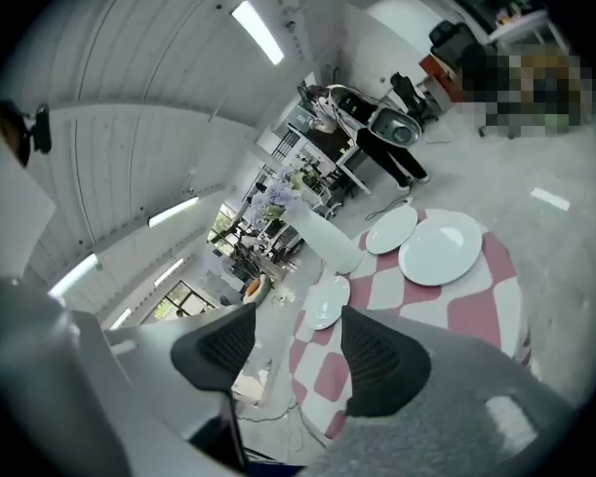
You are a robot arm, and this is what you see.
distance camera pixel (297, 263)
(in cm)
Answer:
Depth: 299.8 cm.
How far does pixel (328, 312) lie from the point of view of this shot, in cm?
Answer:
Roughly 33.0 cm from the viewpoint.
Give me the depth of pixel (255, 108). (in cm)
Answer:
The camera is 247.4 cm from pixel (255, 108).
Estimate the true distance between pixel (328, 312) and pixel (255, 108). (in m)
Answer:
About 3.798 m apart.
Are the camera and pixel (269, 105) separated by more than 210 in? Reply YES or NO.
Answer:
NO
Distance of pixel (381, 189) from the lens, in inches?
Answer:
Pixel (381, 189) sits about 77.0 in away.
